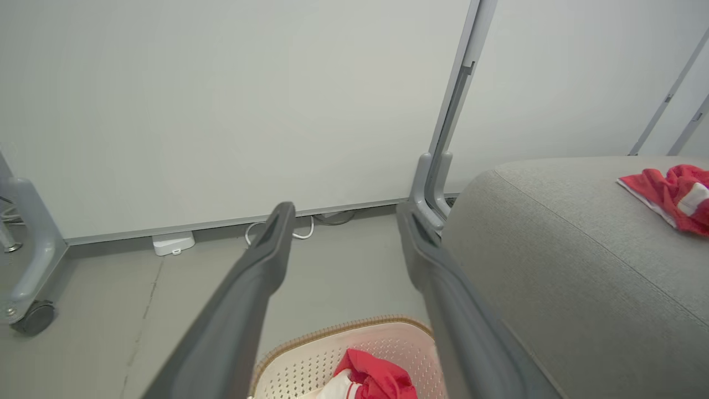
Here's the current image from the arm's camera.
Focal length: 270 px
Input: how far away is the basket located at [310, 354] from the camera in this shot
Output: I'd say 0.403 m.
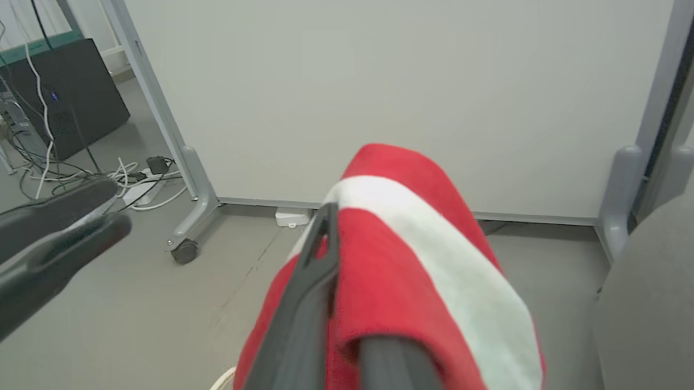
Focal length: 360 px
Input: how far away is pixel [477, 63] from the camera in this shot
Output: I'd say 0.580 m.
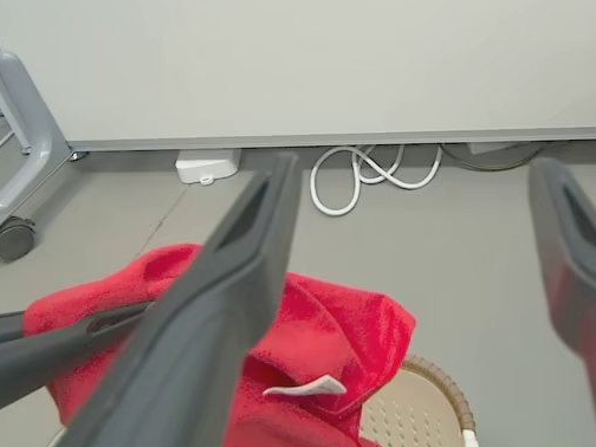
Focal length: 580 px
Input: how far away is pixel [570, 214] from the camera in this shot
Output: I'd say 0.085 m.
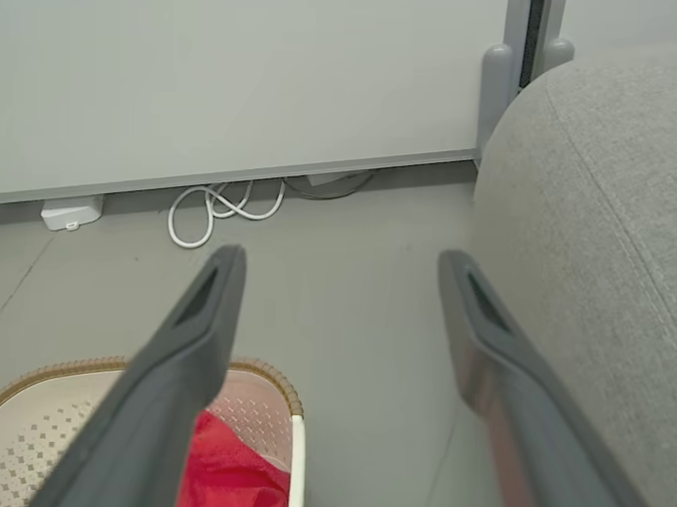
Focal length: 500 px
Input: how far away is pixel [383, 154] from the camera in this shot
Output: I'd say 0.752 m.
